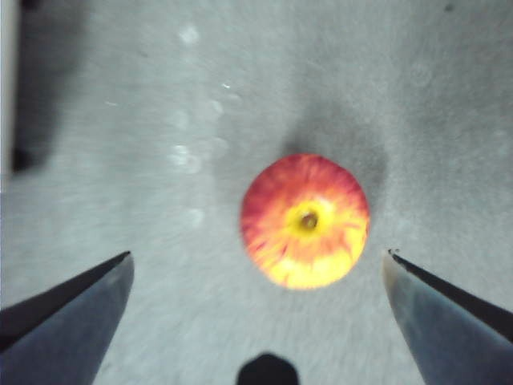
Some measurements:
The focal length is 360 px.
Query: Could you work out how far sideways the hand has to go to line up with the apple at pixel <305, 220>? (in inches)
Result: 0.9in to the right.
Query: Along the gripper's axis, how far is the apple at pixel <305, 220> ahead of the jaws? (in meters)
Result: 0.053m.
